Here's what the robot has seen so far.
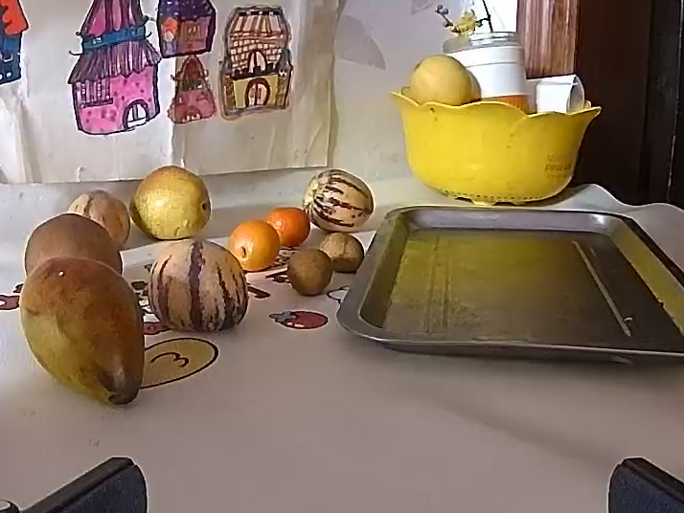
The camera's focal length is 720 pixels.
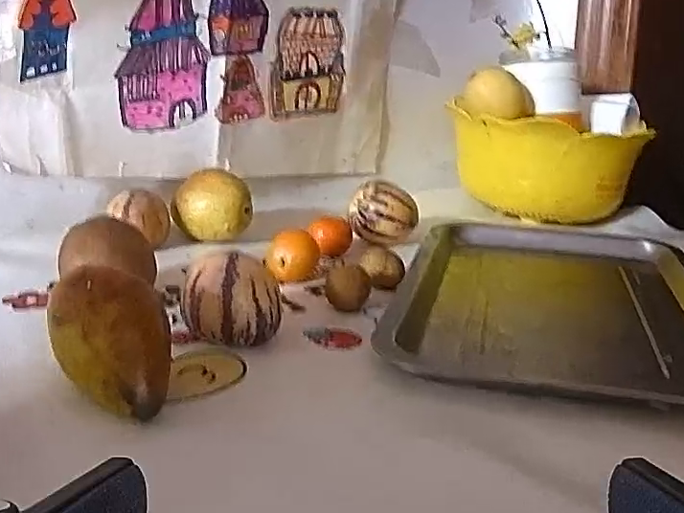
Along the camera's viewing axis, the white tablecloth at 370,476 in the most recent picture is 10.1 in out.
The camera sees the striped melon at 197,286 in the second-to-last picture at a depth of 13.4 in.
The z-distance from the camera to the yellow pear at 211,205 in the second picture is 19.6 in.
